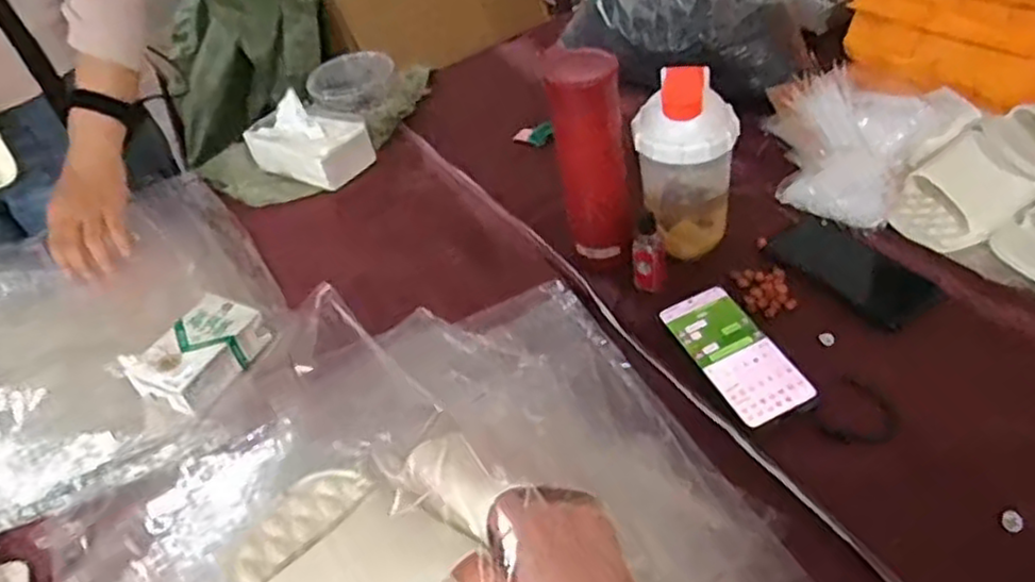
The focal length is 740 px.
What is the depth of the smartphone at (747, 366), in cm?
68.1
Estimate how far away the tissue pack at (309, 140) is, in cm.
95.9
